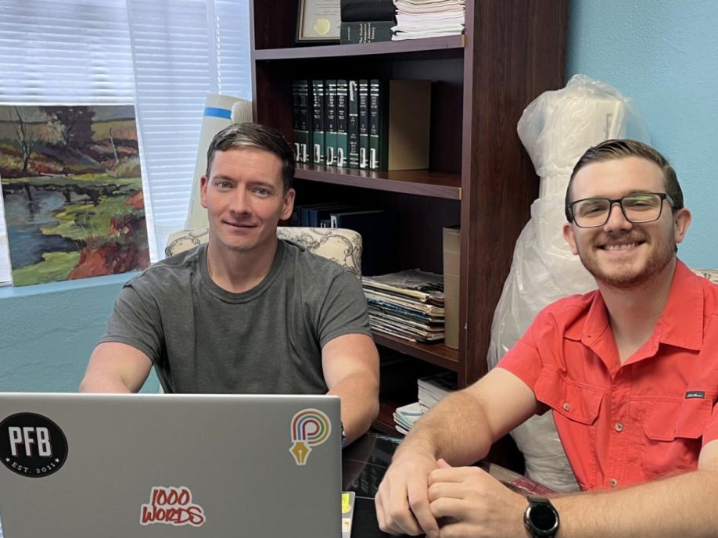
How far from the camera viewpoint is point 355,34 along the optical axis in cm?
243

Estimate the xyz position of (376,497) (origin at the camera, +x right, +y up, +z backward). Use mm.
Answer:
(25, -323, -1103)

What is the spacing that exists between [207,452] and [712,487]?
0.69 meters

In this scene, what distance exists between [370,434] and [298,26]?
183cm

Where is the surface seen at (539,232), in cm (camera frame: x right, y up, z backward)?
(46, 9, -200)

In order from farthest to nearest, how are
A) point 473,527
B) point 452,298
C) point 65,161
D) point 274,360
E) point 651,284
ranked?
1. point 65,161
2. point 452,298
3. point 274,360
4. point 651,284
5. point 473,527

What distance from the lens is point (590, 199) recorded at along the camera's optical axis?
1351 mm

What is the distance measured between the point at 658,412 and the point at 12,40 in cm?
230

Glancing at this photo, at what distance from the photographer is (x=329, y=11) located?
2747 mm

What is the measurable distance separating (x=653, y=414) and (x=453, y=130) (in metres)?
1.47

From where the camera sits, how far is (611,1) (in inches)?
81.7

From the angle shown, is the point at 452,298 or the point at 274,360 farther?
the point at 452,298

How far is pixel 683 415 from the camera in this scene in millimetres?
1227

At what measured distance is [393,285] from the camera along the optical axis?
2470 millimetres

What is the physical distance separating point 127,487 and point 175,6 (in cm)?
242

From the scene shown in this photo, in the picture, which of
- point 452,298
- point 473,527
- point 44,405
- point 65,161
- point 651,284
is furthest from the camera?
point 65,161

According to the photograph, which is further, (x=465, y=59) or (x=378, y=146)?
(x=378, y=146)

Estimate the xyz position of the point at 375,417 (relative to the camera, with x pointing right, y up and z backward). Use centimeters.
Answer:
(3, -29, -153)

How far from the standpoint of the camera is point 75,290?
272cm

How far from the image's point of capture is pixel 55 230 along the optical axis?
276 centimetres

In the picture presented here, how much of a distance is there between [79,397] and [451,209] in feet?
6.37

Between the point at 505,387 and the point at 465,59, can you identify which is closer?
the point at 505,387

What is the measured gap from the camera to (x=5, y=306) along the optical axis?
259 centimetres
